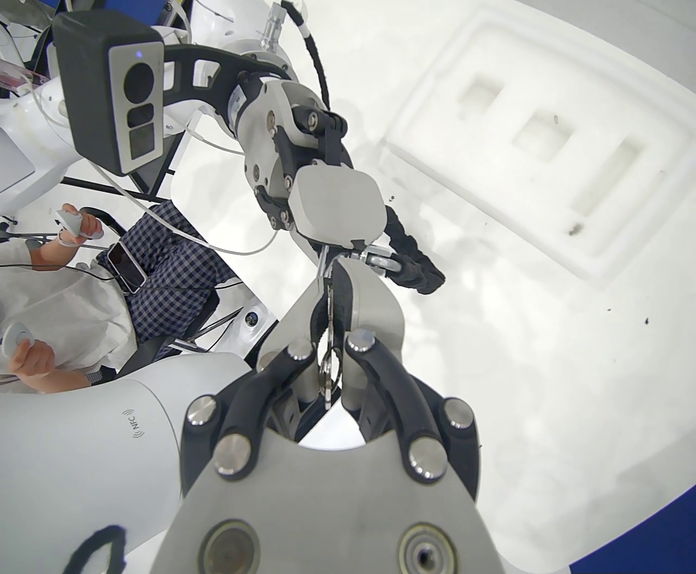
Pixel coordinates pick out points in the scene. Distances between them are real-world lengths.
Give me the direct distance from the spot at (449, 311) to the spot at (120, 443).

44.0 cm

Give me the direct distance from the spot at (395, 412) to the spot at (565, 239).

33.5 cm

Give me the direct distance from the spot at (331, 85) to the spot at (451, 219).

29.8 cm

